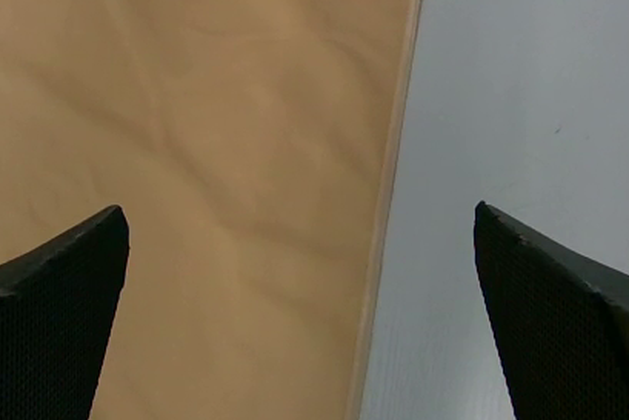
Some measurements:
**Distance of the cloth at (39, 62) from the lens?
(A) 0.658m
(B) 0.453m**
B

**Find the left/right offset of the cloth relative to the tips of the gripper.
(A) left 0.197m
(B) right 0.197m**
A

